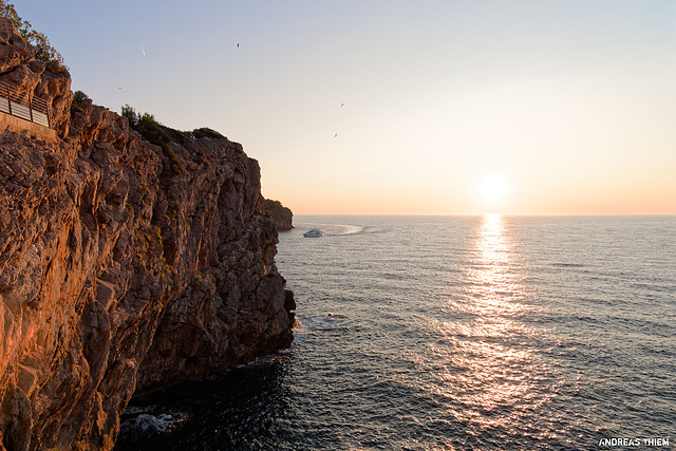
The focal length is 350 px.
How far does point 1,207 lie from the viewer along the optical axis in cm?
1612

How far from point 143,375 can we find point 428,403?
29.0 m

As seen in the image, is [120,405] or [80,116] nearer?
[80,116]

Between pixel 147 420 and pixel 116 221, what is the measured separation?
18.3 meters

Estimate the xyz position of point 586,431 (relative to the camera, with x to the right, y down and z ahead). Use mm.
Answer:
(21520, 17820, 30641)

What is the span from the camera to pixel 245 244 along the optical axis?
47.6m

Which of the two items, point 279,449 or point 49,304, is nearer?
point 49,304

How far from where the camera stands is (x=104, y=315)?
24.8 metres

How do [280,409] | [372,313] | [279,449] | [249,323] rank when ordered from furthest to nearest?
[372,313] > [249,323] > [280,409] > [279,449]

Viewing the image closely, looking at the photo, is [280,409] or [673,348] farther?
[673,348]

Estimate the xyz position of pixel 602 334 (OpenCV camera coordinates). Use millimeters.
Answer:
(37611, 15465, 50344)

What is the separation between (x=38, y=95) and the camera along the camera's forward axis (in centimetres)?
1975

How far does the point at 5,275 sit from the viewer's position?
16.1 m

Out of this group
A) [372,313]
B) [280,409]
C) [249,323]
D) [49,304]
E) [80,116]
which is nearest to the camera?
[49,304]

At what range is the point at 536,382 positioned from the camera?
3828cm

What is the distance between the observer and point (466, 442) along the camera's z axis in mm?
29797

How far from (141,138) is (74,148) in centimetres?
1055

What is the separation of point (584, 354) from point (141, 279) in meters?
51.4

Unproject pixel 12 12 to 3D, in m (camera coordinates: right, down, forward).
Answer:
(-19.59, -12.83, 21.30)

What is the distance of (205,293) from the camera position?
39844 mm

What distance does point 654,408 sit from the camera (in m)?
33.7

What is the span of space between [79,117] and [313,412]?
30.9 m

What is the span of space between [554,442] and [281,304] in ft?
108
